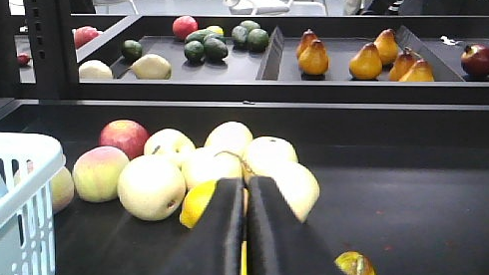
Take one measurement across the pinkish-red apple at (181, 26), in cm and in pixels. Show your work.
Physical size ≈ 8.3 cm
Endpoints: (173, 33), (194, 18)
Apparent size = √((194 - 173)² + (33 - 18)²) = 26 px
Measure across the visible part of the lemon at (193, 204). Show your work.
Physical size ≈ 5.7 cm
Endpoints: (184, 224), (205, 181)
Apparent size = √((205 - 184)² + (224 - 181)²) = 48 px
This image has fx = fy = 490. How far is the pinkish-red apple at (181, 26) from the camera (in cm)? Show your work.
Depth = focal length · physical size / apparent size = 490 · 8.3 / 26 = 156.4 cm
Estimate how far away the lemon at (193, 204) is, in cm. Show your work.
Depth = focal length · physical size / apparent size = 490 · 5.7 / 48 = 58.2 cm
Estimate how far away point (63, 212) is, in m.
0.663
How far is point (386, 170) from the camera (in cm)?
76.8
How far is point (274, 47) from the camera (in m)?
1.397
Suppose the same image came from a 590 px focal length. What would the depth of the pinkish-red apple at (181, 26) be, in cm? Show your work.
Depth = focal length · physical size / apparent size = 590 · 8.3 / 26 = 188.3 cm
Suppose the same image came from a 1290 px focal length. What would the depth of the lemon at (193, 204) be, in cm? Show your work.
Depth = focal length · physical size / apparent size = 1290 · 5.7 / 48 = 153.2 cm
